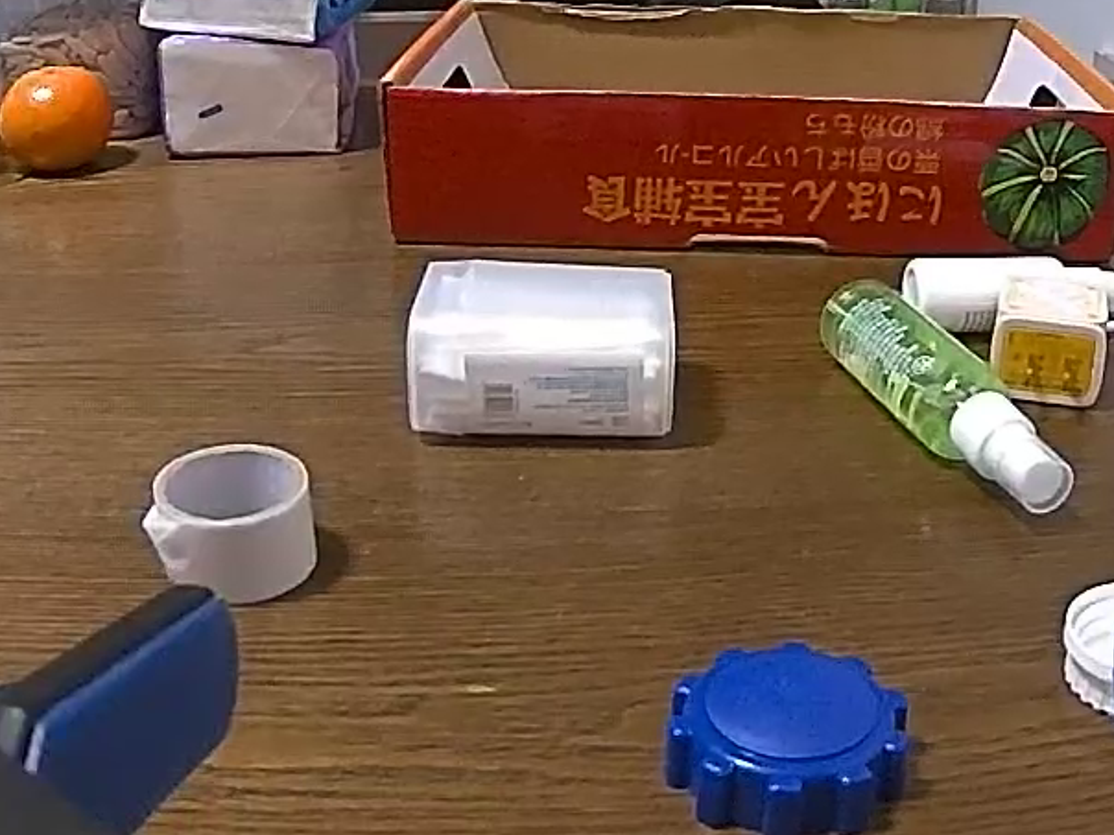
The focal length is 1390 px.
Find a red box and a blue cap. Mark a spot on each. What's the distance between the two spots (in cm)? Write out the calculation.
Red box: pixel (757, 183), depth ≈ 58.9 cm
Blue cap: pixel (790, 740), depth ≈ 27.6 cm
Difference across the image ≈ 13.3 cm
Depth difference = 58.9 - 27.6 = 31.3 cm
Distance = √(difference across the image² + depth difference²) = √(13.3² + 31.3²) = 34.0 cm
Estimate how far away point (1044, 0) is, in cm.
205.1
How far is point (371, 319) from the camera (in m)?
0.53
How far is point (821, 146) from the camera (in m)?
0.58
